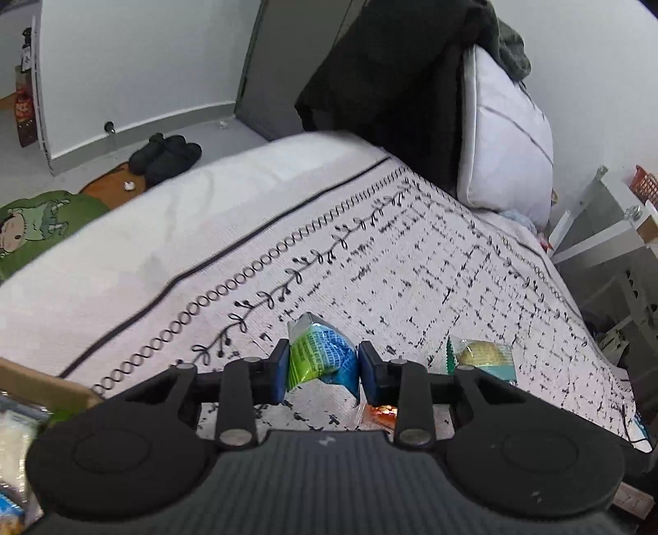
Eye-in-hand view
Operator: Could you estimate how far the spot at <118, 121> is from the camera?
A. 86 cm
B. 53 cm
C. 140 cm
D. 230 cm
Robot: A
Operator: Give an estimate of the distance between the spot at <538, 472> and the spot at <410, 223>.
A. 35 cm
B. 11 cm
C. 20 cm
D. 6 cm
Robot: A
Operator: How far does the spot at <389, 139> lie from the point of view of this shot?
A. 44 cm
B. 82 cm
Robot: A
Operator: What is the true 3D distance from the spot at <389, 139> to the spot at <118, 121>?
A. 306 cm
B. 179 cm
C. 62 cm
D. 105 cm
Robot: D
